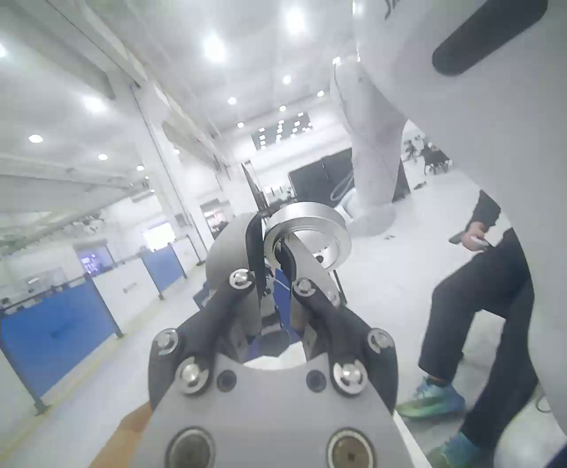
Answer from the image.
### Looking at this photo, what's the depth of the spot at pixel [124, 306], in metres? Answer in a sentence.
Along the camera's viewing axis, the spot at pixel [124, 306] is 3.715 m out.

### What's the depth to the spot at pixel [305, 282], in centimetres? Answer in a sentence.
The spot at pixel [305, 282] is at a depth of 9.4 cm.

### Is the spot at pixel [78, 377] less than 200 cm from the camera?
no

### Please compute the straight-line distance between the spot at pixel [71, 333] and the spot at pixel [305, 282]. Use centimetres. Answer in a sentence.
The distance separating the spot at pixel [71, 333] and the spot at pixel [305, 282] is roughly 394.8 cm.

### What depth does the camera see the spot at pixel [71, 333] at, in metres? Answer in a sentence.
Relative to the camera, the spot at pixel [71, 333] sits at a depth of 2.637 m.

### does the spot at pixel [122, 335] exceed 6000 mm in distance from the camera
no

